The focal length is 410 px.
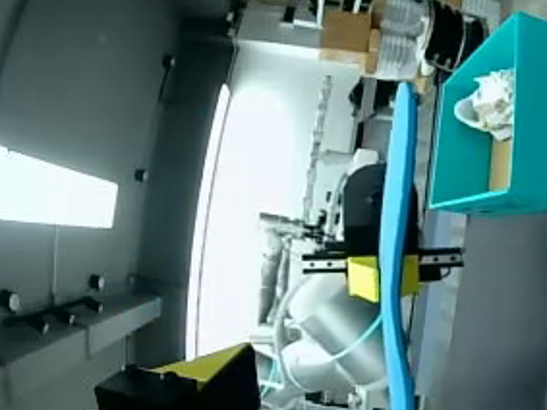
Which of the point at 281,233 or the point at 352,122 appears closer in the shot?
the point at 281,233

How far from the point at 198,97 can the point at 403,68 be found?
313.9cm

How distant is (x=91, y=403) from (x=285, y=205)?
11.075 ft

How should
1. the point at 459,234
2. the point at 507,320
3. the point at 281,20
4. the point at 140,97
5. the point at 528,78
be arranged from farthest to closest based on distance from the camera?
the point at 281,20 > the point at 140,97 > the point at 459,234 > the point at 507,320 > the point at 528,78

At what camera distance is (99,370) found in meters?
4.28

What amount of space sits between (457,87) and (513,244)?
385mm

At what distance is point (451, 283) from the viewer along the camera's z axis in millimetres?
1002

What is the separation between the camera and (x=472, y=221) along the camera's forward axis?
2.951 feet

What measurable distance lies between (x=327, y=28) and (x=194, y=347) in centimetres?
407.9

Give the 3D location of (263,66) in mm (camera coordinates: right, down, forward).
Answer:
(-195, -1762, 5079)

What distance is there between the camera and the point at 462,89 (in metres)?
0.83

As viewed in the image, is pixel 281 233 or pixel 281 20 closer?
pixel 281 233

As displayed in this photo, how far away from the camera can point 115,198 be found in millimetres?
2616

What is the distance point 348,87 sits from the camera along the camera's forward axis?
482.8cm

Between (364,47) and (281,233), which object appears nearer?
(281,233)

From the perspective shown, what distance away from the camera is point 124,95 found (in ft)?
13.77

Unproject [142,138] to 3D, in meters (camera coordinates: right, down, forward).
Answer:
(-1.677, -0.794, 4.853)

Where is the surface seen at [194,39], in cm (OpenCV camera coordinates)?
(-119.5, -217.9, 517.4)

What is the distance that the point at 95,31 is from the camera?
3.27m

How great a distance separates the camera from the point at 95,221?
2.39m

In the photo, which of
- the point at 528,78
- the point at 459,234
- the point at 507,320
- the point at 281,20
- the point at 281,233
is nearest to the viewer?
the point at 528,78

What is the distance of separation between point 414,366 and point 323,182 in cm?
317.8

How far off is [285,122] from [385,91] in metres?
1.72
